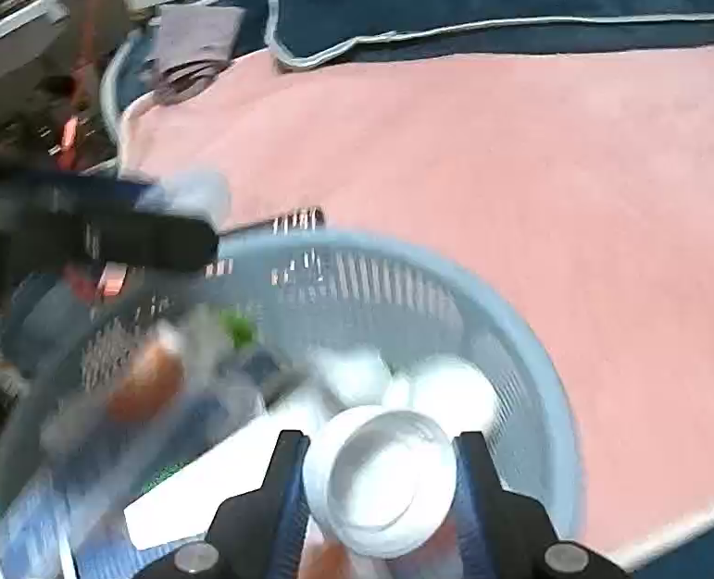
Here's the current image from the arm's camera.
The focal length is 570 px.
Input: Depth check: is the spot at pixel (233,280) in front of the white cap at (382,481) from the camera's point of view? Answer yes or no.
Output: No.
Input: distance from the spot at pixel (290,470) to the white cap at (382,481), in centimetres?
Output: 1.7
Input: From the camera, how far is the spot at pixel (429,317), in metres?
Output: 0.250
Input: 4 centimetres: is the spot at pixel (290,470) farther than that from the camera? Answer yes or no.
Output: Yes.
